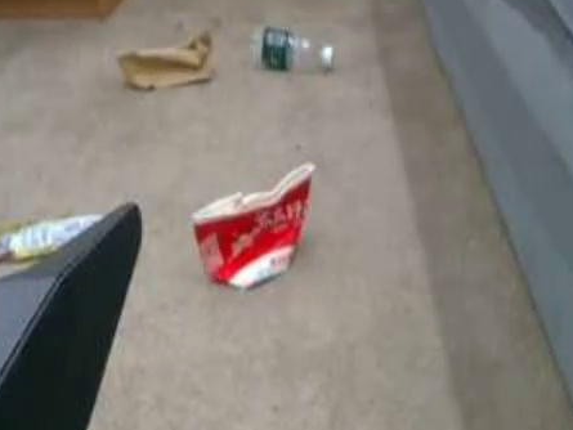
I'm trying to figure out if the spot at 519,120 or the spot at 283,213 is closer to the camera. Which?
spot at 519,120

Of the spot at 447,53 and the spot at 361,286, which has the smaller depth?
spot at 361,286

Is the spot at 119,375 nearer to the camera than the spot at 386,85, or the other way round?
spot at 119,375

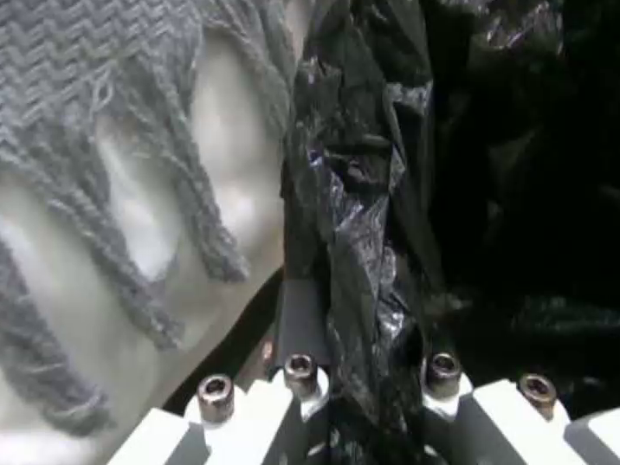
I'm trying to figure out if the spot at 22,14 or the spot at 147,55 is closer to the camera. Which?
spot at 22,14

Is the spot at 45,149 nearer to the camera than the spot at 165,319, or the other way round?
spot at 45,149

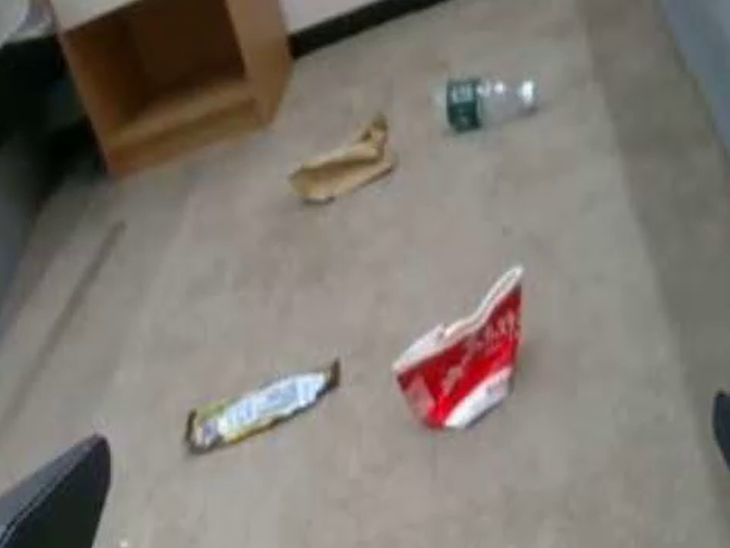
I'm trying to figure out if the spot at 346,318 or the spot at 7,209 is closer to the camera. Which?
spot at 346,318

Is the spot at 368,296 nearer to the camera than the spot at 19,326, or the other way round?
spot at 368,296

